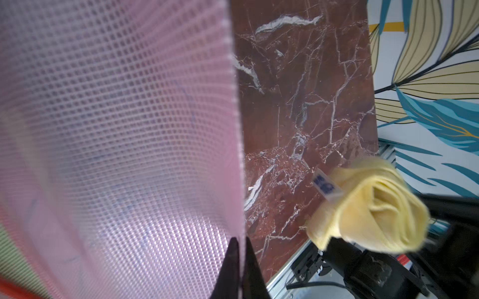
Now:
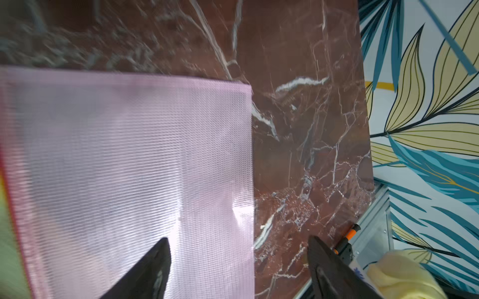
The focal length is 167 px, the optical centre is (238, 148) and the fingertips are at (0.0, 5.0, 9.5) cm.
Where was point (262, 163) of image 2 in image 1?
[244, 119]
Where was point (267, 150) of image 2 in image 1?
[249, 104]
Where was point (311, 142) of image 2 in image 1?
[302, 96]
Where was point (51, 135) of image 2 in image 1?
out of view
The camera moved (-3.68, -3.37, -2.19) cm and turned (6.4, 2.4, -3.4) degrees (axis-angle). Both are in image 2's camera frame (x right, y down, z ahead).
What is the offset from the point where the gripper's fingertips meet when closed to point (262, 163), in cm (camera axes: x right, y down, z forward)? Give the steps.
Match in image 1: (244, 119)
Lens distortion: small, but non-square pixels can throw off triangulation
Depth ≈ 26.2 cm
Right of the camera ≈ 3.7 cm
Down from the camera ≈ 2.2 cm
Offset = (right, down, depth) - fingertips = (3.7, 2.2, 26.2) - (0.0, 5.0, 9.5) = (3.7, -2.8, 16.7) cm
Between the fingers? no
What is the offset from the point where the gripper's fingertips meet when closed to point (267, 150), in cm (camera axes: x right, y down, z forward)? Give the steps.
Match in image 1: (249, 104)
Lens distortion: small, but non-square pixels can throw off triangulation
Depth ≈ 26.4 cm
Right of the camera = (x - centre x) · depth / focal length = (267 - 238) · 26.4 / 167 = 4.6 cm
Down from the camera = (y - centre y) · depth / focal length = (150 - 148) · 26.4 / 167 = 0.3 cm
Offset = (right, down, depth) - fingertips = (4.6, 0.3, 26.4) - (0.0, 5.0, 9.5) = (4.6, -4.7, 16.9) cm
Between the fingers? no
